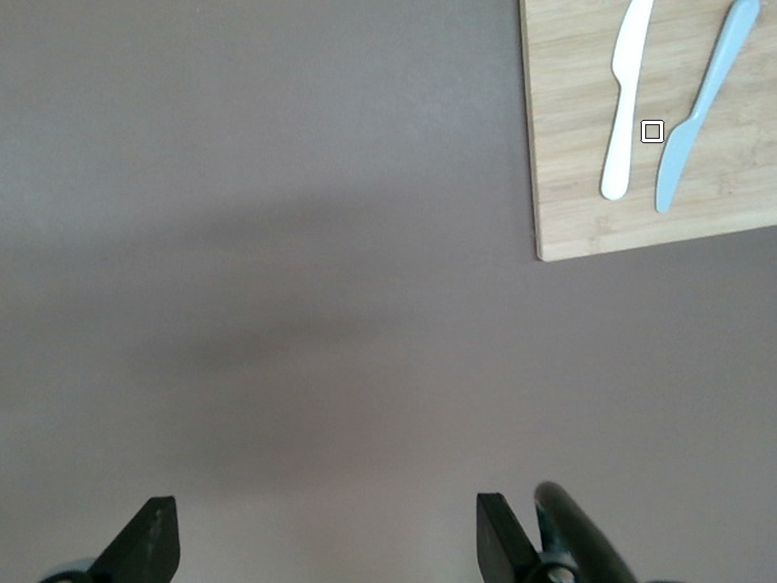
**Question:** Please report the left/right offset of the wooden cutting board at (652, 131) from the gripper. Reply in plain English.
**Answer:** For the wooden cutting board at (652, 131): 10.6 inches right.

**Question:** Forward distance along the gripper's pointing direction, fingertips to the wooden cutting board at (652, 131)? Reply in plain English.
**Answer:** 11.6 inches ahead.

